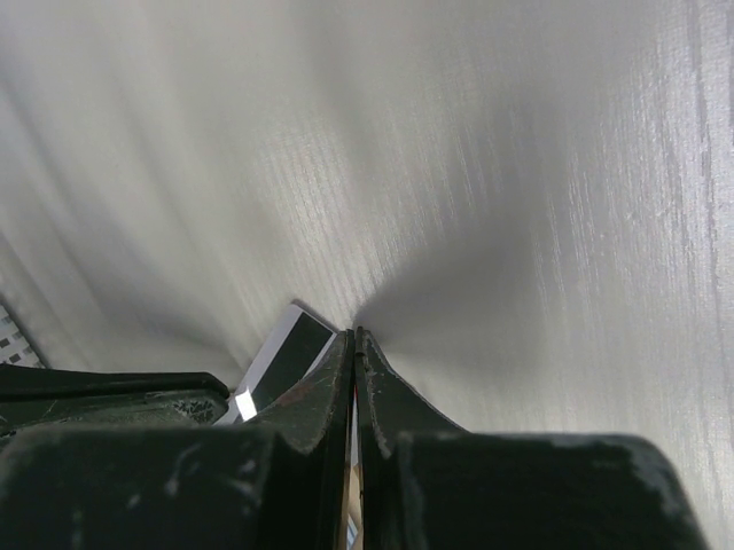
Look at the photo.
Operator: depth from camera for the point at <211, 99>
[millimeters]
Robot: 133 millimeters
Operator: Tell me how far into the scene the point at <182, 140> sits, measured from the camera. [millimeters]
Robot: 143 millimeters
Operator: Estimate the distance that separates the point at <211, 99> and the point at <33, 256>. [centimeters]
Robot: 14.0 centimeters
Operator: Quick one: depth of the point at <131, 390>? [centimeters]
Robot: 16.0 centimeters
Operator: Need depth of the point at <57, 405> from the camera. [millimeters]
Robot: 148 millimeters
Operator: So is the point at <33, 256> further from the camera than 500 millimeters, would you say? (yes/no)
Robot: no
